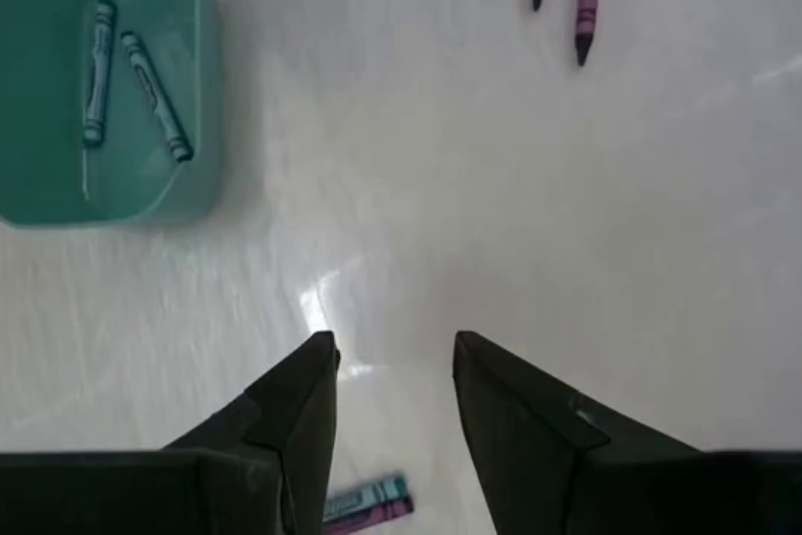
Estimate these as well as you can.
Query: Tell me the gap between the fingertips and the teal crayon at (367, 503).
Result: 6.0 in
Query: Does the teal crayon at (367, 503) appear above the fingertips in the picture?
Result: no
